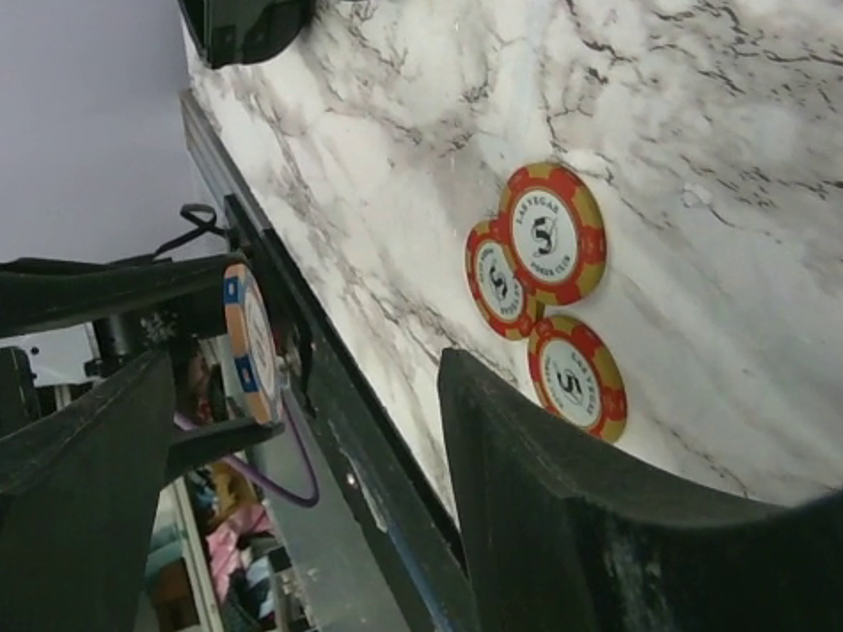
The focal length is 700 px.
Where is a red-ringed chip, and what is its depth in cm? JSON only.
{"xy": [552, 233], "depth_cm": 18.9}
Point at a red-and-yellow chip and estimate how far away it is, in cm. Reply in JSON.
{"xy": [510, 309], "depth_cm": 22.3}
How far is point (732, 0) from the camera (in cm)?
12.6
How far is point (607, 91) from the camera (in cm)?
16.2
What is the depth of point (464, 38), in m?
0.213
